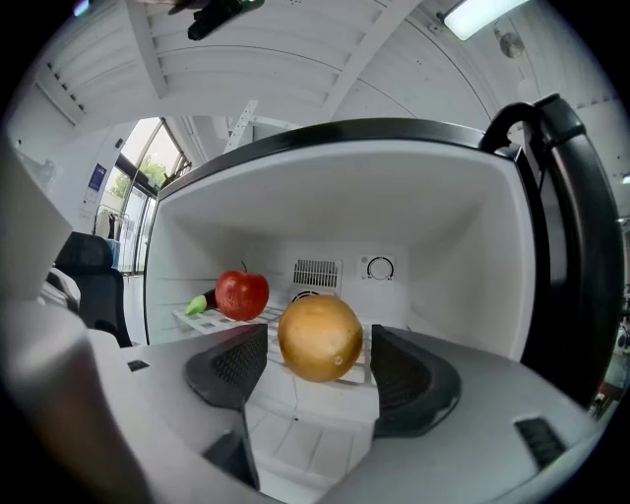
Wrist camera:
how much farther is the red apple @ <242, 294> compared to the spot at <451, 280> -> Approx. 0.068 meters.
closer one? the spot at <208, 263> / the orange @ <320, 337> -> The orange @ <320, 337>.
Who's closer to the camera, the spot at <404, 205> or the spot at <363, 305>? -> The spot at <404, 205>.
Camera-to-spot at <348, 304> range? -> Approx. 0.255 meters.
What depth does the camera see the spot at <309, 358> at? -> Approx. 0.070 meters.
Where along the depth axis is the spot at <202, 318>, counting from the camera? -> Approx. 0.164 meters.
